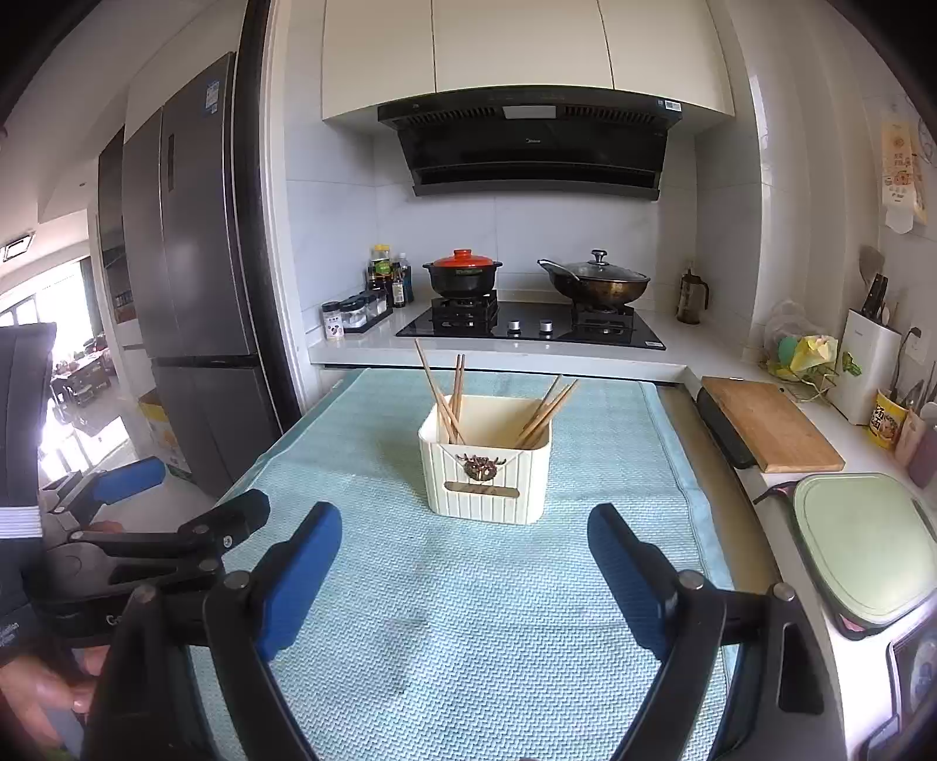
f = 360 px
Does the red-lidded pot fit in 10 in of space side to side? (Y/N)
Y
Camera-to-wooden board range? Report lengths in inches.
20.0 in
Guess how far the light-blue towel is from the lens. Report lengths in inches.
12.6 in
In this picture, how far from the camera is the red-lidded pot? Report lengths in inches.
40.8 in
